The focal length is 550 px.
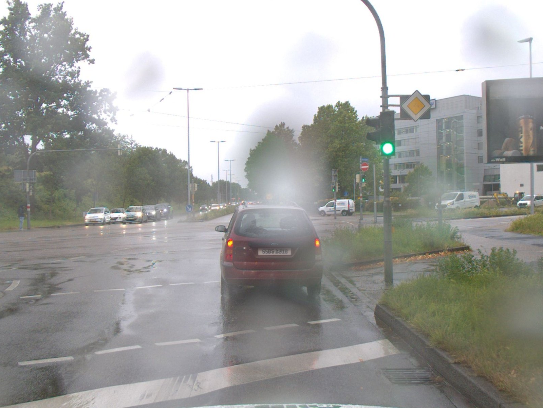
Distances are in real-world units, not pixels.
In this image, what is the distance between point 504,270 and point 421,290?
1524mm

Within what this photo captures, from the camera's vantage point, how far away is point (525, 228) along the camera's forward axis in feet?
68.3

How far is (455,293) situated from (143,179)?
249 feet

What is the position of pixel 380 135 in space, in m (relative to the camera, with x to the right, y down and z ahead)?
(2.10, -1.25, 10.50)

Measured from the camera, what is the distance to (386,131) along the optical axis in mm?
10435

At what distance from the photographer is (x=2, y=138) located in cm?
5423

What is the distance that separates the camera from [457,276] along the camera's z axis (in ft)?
26.0

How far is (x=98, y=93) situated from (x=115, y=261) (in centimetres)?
4771

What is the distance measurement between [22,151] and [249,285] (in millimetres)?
53876

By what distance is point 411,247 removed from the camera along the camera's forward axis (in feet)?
46.3

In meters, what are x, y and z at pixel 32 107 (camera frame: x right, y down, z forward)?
(-25.58, -9.82, 58.47)

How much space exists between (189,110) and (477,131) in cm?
3617

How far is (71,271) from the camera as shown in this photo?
41.0 ft

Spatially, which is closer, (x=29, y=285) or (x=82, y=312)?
(x=82, y=312)

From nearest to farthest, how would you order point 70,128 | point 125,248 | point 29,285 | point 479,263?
point 479,263, point 29,285, point 125,248, point 70,128

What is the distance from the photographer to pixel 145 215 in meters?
49.2

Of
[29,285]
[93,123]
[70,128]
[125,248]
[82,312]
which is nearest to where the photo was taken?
[82,312]

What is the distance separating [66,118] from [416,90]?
48.0m

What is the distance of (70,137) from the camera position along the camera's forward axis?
177 ft

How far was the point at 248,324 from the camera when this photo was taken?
7.91 metres

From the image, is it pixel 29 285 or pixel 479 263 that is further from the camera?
pixel 29 285

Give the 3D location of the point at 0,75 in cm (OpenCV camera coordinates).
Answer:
(-2783, -1251, 5612)

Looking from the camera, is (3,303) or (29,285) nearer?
(3,303)
